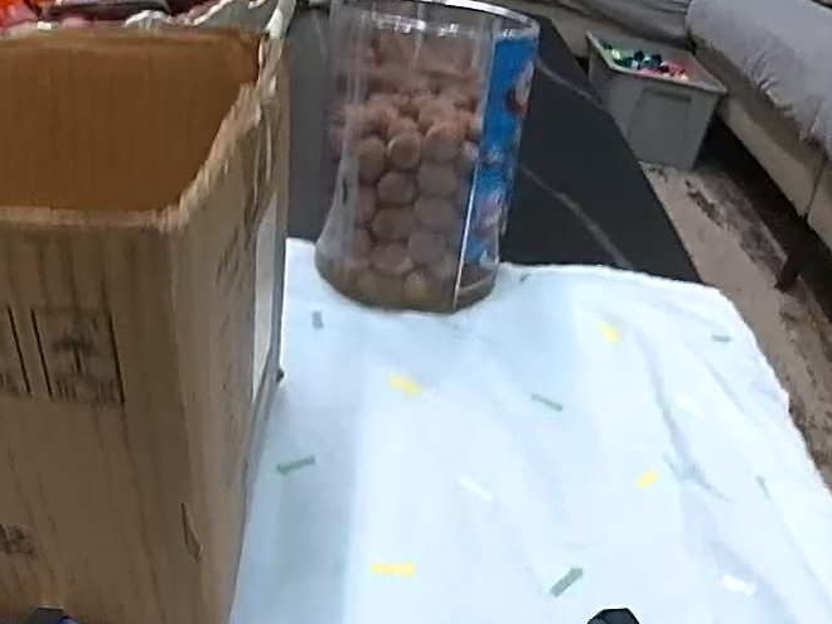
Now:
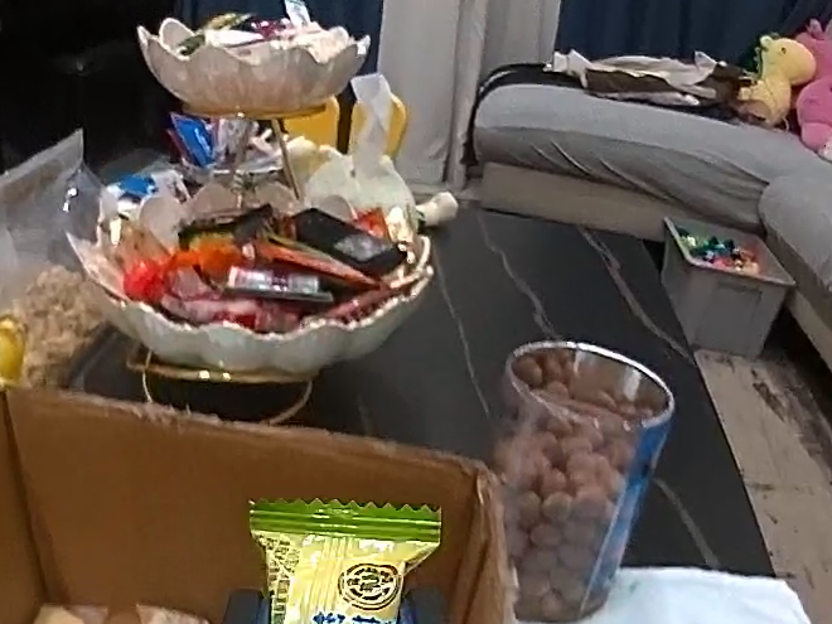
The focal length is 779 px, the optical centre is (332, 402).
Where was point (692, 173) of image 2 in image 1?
out of view
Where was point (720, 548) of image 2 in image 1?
[635, 256]
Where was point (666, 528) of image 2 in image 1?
[568, 236]
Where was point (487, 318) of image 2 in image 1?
hidden
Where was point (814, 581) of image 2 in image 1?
hidden
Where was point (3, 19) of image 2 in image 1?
out of view
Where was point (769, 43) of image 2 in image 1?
out of view
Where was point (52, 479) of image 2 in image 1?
out of view
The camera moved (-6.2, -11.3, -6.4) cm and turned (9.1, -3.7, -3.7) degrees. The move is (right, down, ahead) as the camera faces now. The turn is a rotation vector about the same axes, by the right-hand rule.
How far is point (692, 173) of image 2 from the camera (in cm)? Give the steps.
Same point in image 1: out of view, so can't triangulate
Depth by eye ~ 169.4 cm
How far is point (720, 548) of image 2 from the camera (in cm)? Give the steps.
Same point in image 1: (635, 256)
Lens distortion: too large to triangulate
Depth by eye ~ 50.8 cm
